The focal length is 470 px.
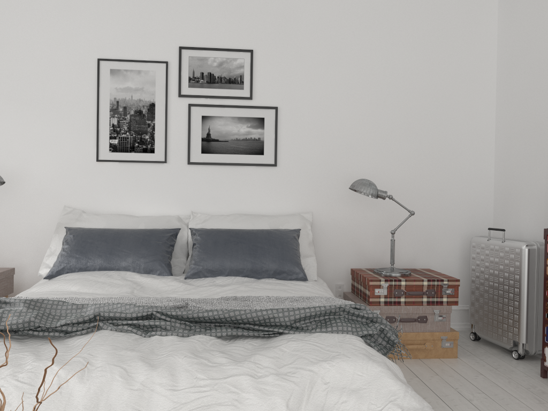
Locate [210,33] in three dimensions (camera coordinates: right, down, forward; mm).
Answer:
(-511, -1387, 3826)

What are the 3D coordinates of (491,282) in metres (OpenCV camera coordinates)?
(1.62, 0.58, 3.54)

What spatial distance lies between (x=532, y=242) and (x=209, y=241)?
223 centimetres

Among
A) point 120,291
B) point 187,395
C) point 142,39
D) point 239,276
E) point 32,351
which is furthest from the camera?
point 142,39

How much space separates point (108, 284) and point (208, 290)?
0.62 m

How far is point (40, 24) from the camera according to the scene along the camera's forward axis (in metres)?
3.70

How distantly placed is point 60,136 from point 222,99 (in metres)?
1.31

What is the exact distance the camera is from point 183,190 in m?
3.82

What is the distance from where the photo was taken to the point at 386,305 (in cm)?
327

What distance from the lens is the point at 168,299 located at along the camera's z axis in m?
2.37

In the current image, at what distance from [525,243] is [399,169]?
1.14 m

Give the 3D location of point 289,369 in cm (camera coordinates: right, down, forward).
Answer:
(6, 58, 167)

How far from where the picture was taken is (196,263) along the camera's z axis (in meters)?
3.17

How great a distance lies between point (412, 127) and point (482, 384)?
2077mm

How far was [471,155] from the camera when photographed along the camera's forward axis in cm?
404

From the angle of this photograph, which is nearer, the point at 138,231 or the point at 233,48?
the point at 138,231

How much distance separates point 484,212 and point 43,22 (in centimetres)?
391

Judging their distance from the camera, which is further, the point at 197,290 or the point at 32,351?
the point at 197,290

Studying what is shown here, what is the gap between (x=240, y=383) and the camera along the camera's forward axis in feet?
5.22

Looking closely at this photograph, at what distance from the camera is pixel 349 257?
396 cm

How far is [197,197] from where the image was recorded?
3.84 meters

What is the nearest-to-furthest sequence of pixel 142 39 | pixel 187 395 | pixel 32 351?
pixel 187 395 → pixel 32 351 → pixel 142 39
